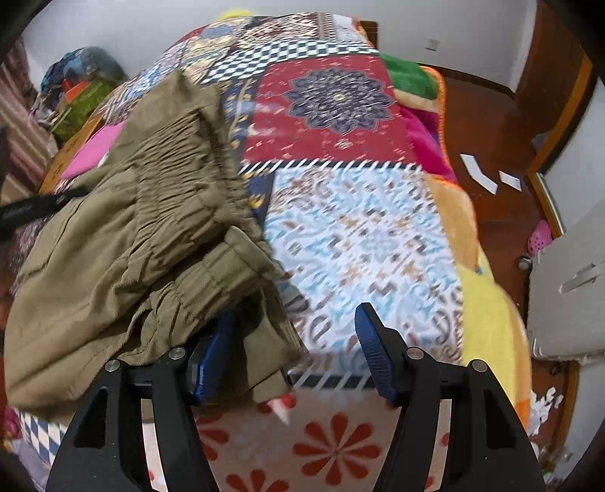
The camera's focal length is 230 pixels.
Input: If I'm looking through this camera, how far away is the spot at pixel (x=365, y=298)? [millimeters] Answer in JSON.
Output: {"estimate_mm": 124}
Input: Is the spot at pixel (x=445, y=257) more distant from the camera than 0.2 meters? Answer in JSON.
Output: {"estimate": false}
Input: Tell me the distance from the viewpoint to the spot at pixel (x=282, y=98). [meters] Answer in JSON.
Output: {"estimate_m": 0.22}
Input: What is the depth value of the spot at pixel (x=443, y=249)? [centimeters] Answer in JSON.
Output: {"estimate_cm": 13}
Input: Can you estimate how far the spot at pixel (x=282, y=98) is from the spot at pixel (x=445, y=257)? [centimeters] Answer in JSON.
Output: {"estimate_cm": 23}
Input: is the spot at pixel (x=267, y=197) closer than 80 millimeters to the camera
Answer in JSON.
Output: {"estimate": false}
